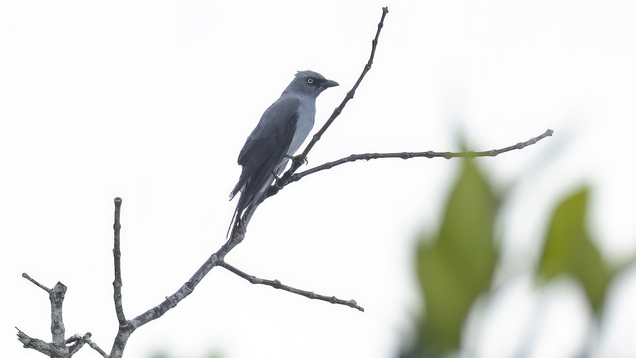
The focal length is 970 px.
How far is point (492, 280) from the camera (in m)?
0.722
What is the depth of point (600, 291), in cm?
72.3
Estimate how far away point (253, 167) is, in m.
1.855
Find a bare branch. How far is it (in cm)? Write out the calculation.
Location: (418, 154)
Endpoints: (283, 183), (552, 133)
Size in the image = sqrt((552 - 283)^2 + (183 - 133)^2) = 274 px
Real size ≈ 37.1 cm
Distance = focal length * real size / size in the image = 970 * 37.1 / 274 = 131.3 cm
